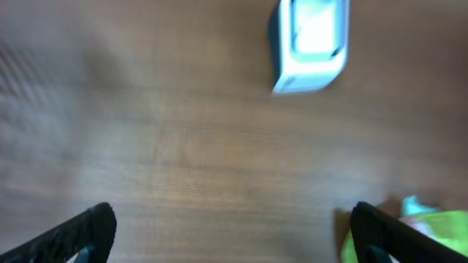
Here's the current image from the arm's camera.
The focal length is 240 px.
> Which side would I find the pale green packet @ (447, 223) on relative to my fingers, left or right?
Right.
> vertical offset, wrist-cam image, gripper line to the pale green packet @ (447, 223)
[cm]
Down by 18.7 cm.
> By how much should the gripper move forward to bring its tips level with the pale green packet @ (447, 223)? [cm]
17.0 cm.
